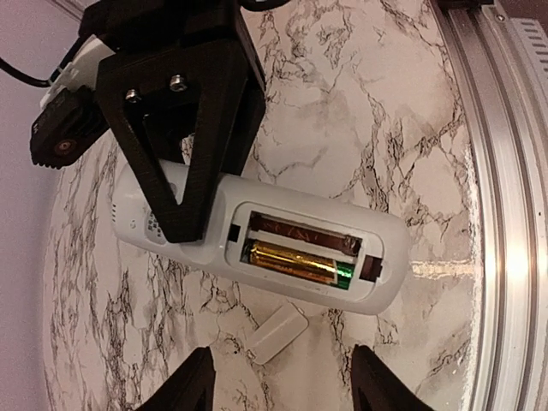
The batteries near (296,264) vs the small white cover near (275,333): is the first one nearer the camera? Yep.
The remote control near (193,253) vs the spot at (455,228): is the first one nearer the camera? Yep.
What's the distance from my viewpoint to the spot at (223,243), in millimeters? Around 115 millimeters.
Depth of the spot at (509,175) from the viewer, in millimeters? Around 181 millimeters.
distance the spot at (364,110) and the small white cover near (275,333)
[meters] Around 0.214 meters.
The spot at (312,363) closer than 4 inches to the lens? Nope.
